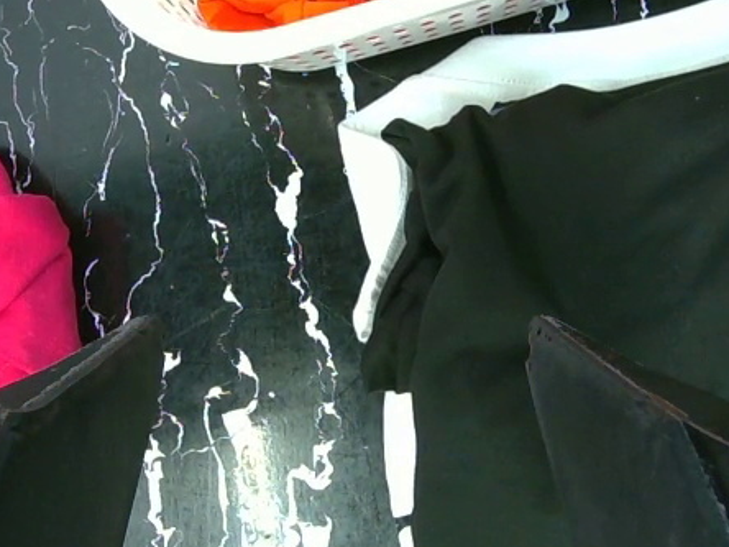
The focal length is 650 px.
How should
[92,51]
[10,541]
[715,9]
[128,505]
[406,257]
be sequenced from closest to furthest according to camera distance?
[10,541] < [128,505] < [406,257] < [715,9] < [92,51]

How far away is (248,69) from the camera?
1.023 ft

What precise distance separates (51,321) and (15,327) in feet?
0.050

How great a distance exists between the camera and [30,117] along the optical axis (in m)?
0.333

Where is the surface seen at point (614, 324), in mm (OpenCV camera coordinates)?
(80, 16, 207)

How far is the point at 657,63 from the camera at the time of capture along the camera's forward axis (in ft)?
0.888

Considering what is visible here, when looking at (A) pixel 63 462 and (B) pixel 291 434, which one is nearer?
(A) pixel 63 462

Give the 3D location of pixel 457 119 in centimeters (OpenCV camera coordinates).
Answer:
(3.3, -5.6, 23.1)

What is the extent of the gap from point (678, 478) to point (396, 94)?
23.6cm

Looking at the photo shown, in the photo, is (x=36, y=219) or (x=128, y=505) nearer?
(x=128, y=505)

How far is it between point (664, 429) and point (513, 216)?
133mm

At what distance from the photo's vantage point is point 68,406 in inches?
3.92

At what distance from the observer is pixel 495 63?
0.284m

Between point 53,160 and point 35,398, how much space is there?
272mm

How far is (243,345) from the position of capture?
306mm

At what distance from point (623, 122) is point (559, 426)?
116mm

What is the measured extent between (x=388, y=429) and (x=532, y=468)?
95mm

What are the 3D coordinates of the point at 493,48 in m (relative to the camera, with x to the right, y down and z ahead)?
(0.057, -0.100, 0.284)

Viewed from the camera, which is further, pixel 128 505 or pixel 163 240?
pixel 163 240

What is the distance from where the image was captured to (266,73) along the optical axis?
12.21 inches

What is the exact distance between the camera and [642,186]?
200mm

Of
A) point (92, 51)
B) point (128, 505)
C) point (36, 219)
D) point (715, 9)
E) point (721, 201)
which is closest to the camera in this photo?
point (128, 505)

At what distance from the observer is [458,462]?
211 mm
